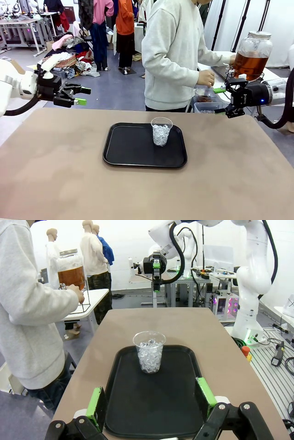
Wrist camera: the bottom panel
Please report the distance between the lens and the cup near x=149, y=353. 43.3 cm or so.
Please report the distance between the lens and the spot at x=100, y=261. 199.9 cm or so.
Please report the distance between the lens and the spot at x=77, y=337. 240.9 cm or so.
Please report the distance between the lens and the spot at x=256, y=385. 42.1 cm or so.
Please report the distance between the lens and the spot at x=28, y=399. 131.6 cm or so.
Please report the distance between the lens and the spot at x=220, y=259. 210.5 cm or so.
